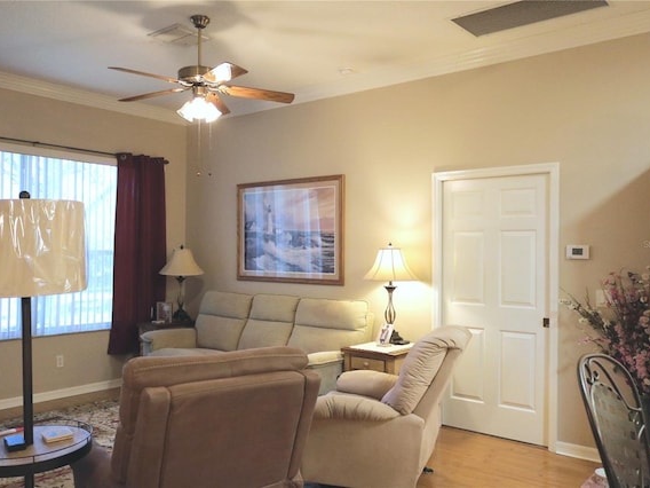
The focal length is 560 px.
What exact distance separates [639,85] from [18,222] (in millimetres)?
3693

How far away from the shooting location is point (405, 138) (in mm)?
4739

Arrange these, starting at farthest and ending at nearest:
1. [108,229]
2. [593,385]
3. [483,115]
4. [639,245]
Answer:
[108,229], [483,115], [639,245], [593,385]

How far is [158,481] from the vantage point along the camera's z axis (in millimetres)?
2026

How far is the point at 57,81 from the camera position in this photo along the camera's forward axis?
16.9 feet

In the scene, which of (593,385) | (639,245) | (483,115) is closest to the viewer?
(593,385)

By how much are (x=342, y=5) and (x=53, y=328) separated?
3.98 meters

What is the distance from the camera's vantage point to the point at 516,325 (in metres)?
4.17

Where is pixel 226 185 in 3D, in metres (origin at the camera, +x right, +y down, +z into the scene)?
(-1.08, -0.64, 6.09)

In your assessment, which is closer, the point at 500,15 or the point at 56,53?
the point at 500,15

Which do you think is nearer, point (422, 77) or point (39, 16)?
point (39, 16)

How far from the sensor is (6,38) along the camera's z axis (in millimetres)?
4057

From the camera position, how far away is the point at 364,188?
197 inches

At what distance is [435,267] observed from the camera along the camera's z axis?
4.53 m

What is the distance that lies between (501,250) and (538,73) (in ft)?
4.28

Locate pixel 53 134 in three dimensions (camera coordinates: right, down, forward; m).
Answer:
(-2.57, -1.03, 5.26)

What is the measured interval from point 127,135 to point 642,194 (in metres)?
4.77

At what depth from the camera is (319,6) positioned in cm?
351

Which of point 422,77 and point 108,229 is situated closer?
point 422,77

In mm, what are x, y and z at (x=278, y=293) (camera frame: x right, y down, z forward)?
(-466, 500, 5604)

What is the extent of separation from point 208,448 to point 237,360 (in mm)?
341

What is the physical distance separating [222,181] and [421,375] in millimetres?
3779

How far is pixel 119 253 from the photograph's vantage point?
5674mm
